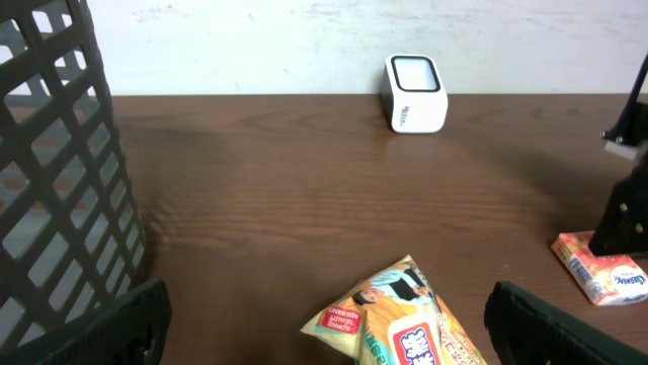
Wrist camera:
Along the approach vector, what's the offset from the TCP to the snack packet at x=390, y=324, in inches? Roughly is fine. about 4 in
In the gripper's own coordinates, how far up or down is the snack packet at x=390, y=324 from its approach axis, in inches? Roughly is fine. down by 5 in
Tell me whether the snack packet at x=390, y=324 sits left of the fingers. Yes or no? no
